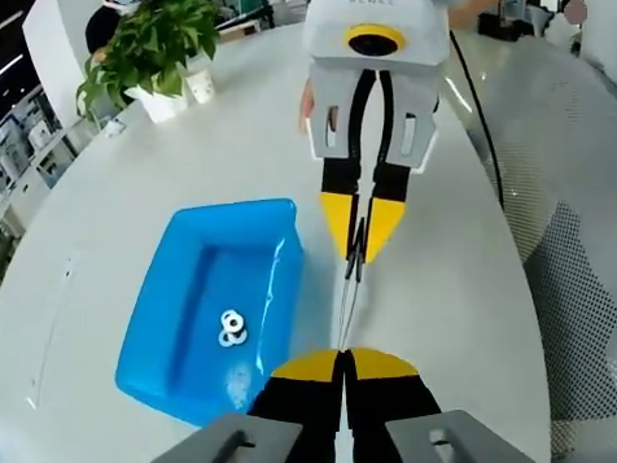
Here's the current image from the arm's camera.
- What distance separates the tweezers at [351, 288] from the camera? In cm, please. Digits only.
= 20.8
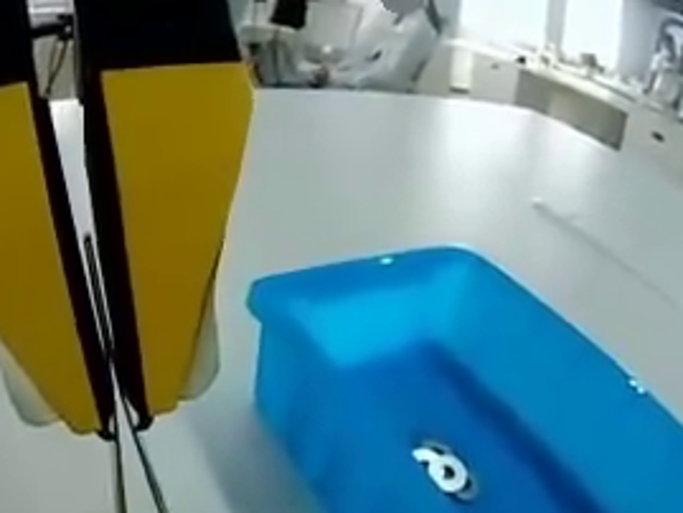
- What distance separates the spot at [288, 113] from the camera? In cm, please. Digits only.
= 67.7
